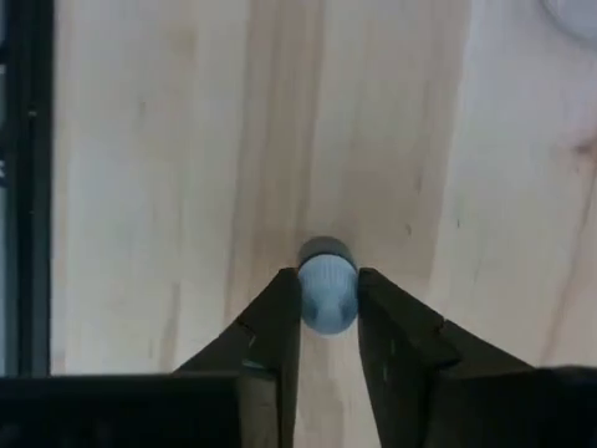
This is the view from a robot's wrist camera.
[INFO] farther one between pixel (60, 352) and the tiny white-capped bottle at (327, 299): Pixel (60, 352).
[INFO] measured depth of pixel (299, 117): 5.3 inches.
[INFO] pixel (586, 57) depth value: 4.8 inches.
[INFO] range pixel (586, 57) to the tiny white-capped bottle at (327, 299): 4.2 inches.
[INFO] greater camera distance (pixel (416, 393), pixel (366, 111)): Pixel (366, 111).
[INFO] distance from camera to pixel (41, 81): 5.7 inches.
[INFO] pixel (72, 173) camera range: 5.8 inches.
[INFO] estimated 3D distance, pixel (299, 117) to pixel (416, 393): 3.7 inches.
